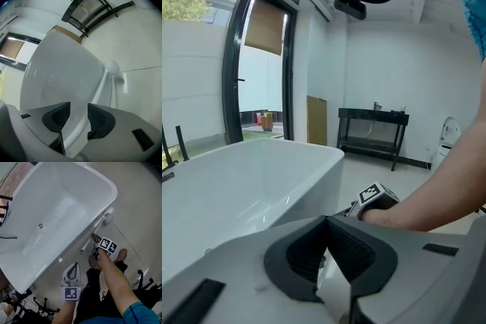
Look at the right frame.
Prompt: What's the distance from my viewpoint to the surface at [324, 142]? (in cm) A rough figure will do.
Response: It's 217 centimeters away.

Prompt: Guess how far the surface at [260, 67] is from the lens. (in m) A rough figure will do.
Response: Approximately 1.02 meters.

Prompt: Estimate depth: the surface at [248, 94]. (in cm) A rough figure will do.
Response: Maybe 103 centimeters.

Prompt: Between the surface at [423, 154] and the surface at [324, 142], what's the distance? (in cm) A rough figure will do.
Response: That's roughly 192 centimeters.

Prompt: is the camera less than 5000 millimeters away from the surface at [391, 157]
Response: yes

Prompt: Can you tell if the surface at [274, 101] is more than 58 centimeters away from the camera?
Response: yes

